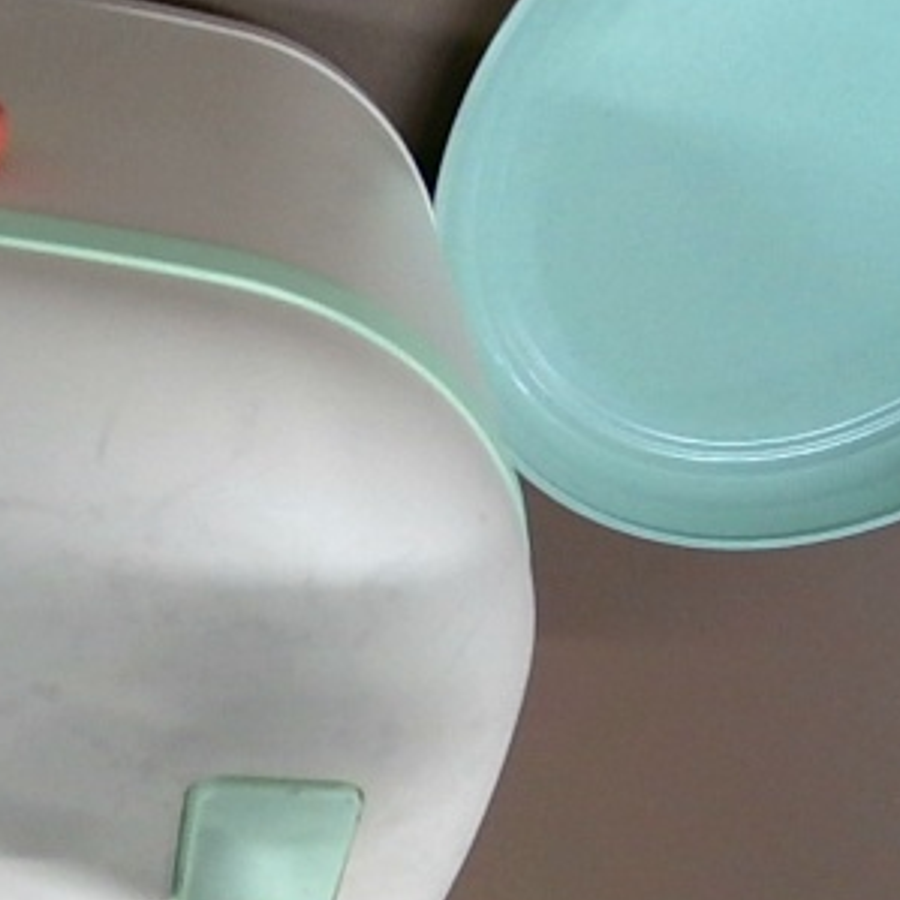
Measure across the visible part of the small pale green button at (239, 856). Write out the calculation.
Physical size ≈ 2.5 cm
Opposite edges: (178, 849), (343, 869)
Size in the image = √((343 − 178)² + (869 − 849)²) = 166 px
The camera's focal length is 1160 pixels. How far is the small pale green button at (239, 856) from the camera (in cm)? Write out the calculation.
Depth = focal length × physical size / size in the image = 1160 × 2.5 / 166 = 17.5 cm
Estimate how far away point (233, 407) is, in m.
0.140
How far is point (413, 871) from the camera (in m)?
0.185
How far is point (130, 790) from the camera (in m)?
0.163
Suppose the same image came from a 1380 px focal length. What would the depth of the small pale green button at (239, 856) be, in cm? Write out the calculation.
Depth = focal length × physical size / size in the image = 1380 × 2.5 / 166 = 20.8 cm
